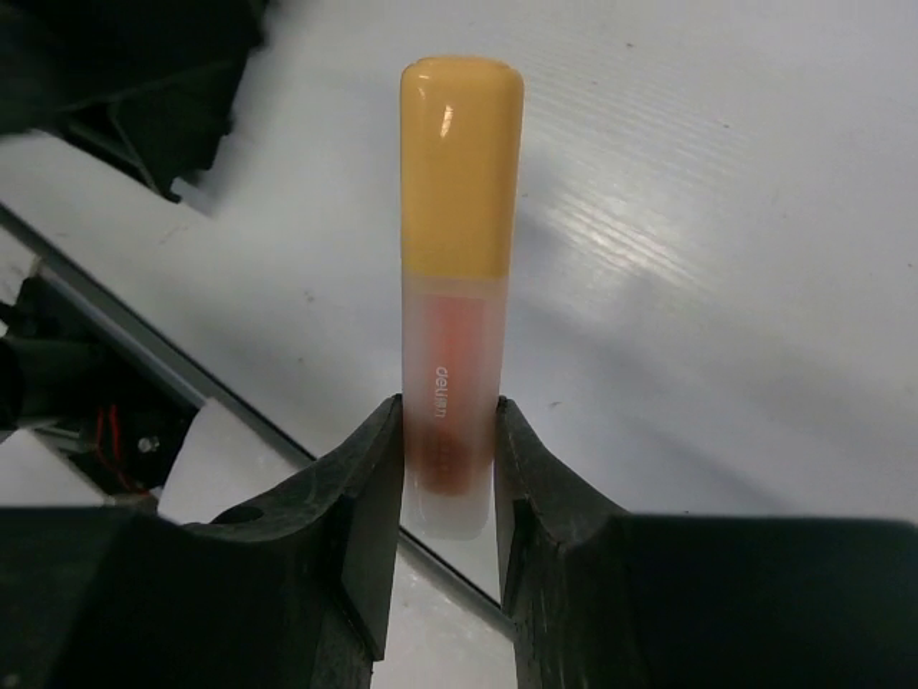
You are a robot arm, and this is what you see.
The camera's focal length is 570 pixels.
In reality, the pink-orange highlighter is two centimetres wide.
